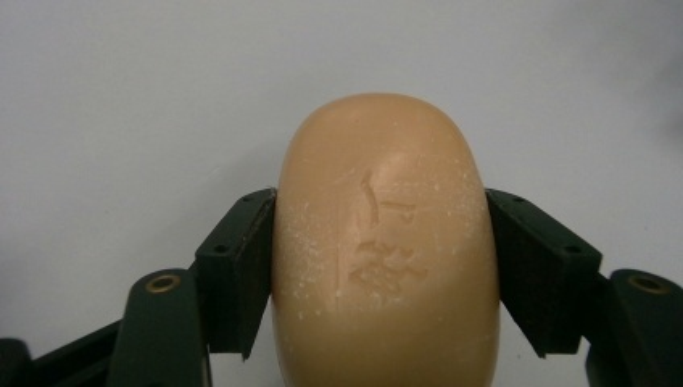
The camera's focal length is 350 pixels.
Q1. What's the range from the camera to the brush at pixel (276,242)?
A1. no brush in view

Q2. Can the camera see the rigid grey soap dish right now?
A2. no

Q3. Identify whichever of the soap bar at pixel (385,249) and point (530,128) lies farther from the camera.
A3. point (530,128)

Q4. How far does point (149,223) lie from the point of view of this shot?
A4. approximately 15.8 centimeters

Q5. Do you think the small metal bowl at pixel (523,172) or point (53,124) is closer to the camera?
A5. no small metal bowl visible

